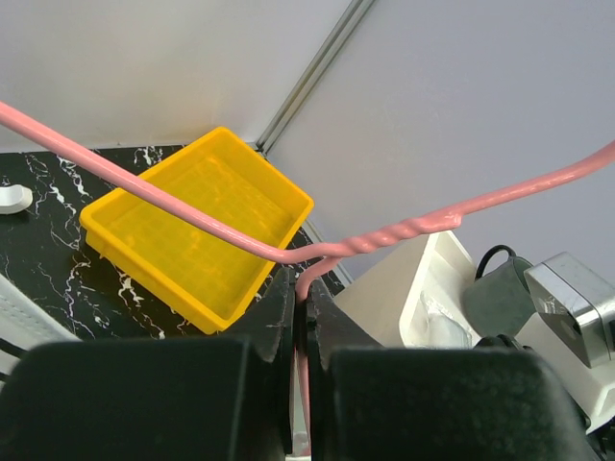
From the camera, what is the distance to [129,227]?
22.40 inches

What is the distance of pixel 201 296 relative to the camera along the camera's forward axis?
572 millimetres

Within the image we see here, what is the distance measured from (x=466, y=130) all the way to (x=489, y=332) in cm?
36.9

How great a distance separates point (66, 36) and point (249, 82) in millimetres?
336

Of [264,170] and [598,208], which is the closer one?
[598,208]

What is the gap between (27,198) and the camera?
0.48 meters

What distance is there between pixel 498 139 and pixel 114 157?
661 mm

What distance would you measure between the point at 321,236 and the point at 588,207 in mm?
519

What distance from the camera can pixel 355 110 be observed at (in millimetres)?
789

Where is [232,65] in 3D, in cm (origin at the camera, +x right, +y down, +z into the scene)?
(-13.7, -30.1, 66.6)

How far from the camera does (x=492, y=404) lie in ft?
0.10

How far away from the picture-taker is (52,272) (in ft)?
1.54

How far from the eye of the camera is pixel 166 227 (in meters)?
0.61

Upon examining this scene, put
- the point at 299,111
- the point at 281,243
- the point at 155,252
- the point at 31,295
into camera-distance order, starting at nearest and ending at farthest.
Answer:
1. the point at 31,295
2. the point at 155,252
3. the point at 281,243
4. the point at 299,111

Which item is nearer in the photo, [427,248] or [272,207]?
[427,248]

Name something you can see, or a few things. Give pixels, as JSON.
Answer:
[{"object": "hanger", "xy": [173, 206]}]

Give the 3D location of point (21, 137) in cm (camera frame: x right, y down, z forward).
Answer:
(-41.0, -13.7, 52.8)

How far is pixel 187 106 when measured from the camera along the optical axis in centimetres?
68.2
